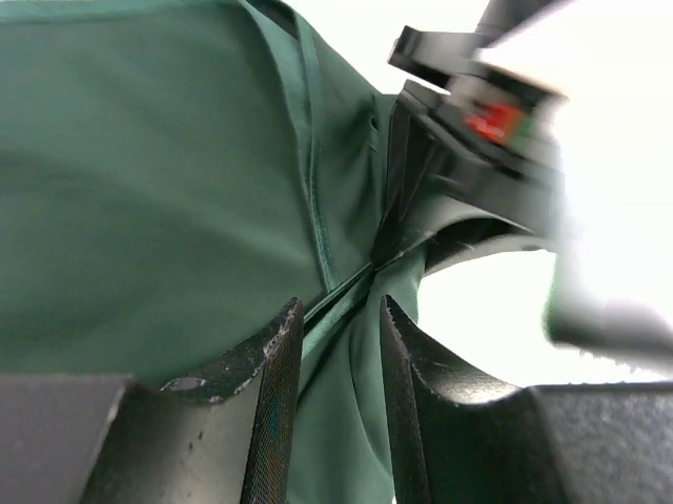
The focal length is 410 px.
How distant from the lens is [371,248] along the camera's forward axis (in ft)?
0.683

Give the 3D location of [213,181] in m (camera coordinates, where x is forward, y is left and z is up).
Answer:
(0.178, 0.056, 0.032)

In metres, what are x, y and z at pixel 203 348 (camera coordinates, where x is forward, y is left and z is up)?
(0.164, 0.055, -0.038)

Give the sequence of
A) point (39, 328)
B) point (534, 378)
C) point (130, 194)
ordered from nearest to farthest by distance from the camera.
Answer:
point (39, 328) → point (130, 194) → point (534, 378)

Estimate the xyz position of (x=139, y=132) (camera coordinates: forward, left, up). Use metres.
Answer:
(0.165, 0.082, 0.049)

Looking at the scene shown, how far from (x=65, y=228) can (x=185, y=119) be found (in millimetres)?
66

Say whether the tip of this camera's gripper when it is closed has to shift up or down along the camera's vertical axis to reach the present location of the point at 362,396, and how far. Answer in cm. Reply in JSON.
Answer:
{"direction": "down", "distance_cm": 4.4}

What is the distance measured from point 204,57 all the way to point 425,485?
18.9 centimetres

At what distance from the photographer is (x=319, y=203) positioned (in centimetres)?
20.2

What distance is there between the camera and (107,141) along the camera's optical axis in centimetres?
15.8

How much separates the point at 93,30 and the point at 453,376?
0.606 ft

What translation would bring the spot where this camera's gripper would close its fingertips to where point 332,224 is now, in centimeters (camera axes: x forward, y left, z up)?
(5.5, 0.3, 3.3)

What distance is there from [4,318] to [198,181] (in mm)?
83

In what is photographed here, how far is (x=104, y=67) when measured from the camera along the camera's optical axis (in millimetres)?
162

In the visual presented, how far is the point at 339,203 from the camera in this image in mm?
208

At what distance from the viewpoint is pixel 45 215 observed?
14.3cm

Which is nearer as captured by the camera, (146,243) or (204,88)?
(146,243)

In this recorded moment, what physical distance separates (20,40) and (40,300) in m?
0.095

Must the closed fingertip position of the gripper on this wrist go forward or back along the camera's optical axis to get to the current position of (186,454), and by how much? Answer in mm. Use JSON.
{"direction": "back", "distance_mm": 102}

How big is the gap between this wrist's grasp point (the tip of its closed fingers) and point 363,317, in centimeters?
4.7

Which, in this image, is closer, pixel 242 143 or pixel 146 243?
pixel 146 243

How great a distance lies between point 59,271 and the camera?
0.470 feet

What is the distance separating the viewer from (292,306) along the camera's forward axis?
0.449 feet

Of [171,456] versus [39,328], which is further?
[39,328]

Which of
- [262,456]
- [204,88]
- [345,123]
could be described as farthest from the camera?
[345,123]

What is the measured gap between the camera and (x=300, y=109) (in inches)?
7.92
